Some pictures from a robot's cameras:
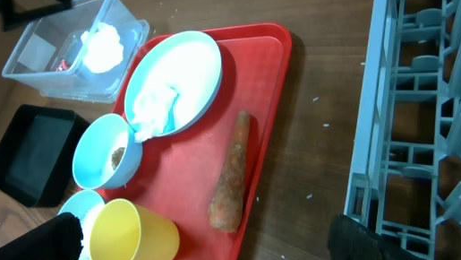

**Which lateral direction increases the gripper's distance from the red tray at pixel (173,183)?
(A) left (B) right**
(B)

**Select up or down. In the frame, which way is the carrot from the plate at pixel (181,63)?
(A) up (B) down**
(B)

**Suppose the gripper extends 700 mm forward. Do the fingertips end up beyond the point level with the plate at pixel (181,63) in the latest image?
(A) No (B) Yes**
(B)

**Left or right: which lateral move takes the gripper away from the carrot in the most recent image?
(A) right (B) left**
(B)

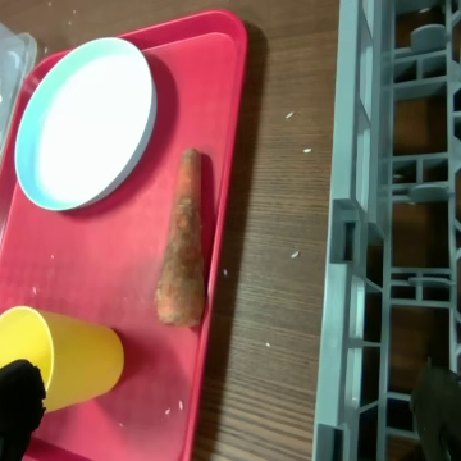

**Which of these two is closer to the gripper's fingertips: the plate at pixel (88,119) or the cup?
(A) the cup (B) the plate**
(A)

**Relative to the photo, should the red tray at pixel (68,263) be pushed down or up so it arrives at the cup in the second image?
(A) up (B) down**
(B)

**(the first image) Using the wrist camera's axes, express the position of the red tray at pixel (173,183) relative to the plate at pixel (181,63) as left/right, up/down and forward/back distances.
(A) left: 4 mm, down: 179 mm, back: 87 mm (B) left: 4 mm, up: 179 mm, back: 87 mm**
(A)

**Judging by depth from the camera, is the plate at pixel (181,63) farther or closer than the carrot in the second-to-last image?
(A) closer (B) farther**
(B)

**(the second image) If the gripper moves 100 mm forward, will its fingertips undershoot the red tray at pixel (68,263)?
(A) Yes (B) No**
(A)

